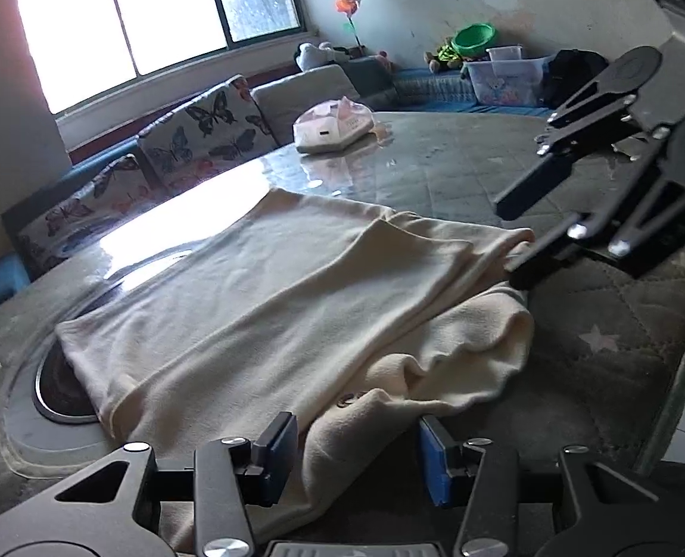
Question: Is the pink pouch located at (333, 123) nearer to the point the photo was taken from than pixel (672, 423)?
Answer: no

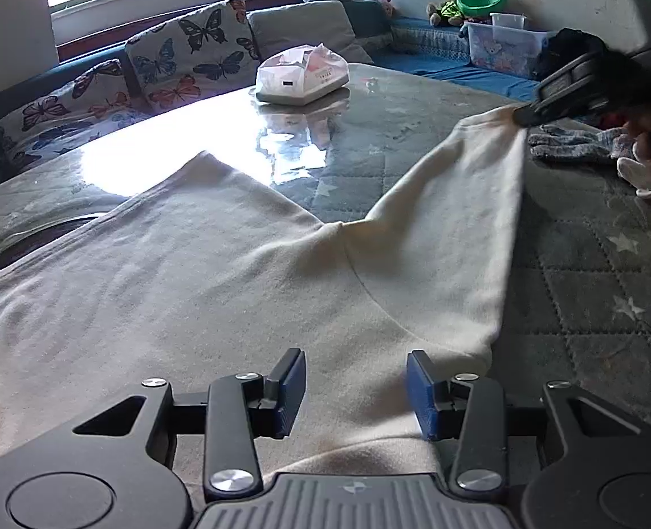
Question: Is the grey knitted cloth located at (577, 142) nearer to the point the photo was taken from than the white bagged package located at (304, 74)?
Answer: yes

